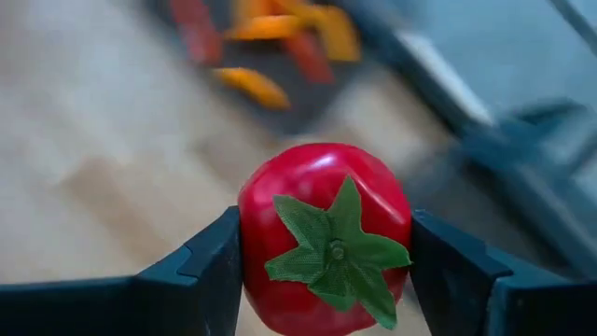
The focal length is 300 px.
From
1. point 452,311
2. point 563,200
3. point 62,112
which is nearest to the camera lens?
point 452,311

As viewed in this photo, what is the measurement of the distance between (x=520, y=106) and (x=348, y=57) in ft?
0.573

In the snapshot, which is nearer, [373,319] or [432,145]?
[373,319]

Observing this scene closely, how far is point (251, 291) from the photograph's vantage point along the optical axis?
0.301 ft

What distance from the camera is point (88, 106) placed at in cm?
24.3

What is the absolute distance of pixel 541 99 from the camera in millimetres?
292

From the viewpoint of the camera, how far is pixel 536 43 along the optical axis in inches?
11.64

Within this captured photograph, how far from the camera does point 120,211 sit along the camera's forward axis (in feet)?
0.790

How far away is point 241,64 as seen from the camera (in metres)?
0.258

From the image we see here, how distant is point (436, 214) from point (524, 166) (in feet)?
0.300

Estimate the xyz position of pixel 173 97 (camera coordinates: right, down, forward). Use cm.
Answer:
(-10.9, -6.1, 25.2)

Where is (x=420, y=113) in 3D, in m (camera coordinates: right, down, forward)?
(0.106, -0.052, 0.279)

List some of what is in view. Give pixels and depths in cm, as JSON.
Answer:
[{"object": "red tomato", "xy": [324, 239], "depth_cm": 8.3}]

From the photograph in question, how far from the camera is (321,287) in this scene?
82 mm

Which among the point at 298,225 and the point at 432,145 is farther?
the point at 432,145

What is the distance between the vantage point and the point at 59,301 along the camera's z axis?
3.4 cm

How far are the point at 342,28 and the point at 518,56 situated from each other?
0.178 metres

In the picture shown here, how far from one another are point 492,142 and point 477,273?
0.813 ft
